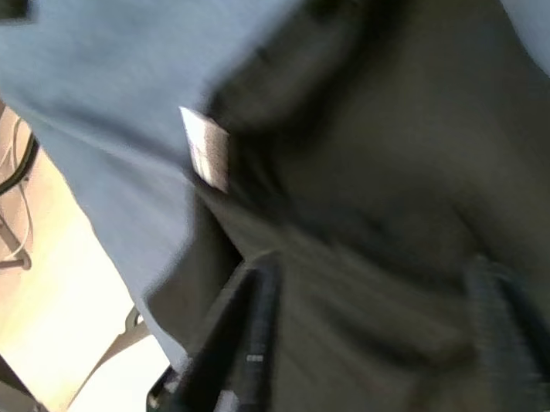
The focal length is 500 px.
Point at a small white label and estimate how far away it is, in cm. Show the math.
Position in the image: (208, 136)
Endpoints: (202, 114), (219, 189)
Size in the image = √((219 - 202)² + (189 - 114)²) = 77 px
Actual size ≈ 3.5 cm
Depth = focal length × actual size / size in the image = 500 × 3.5 / 77 = 22.7 cm
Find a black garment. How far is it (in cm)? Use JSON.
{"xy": [407, 165], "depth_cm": 21.3}
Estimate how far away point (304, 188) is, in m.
0.234
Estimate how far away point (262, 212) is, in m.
0.234
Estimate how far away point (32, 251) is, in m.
1.694
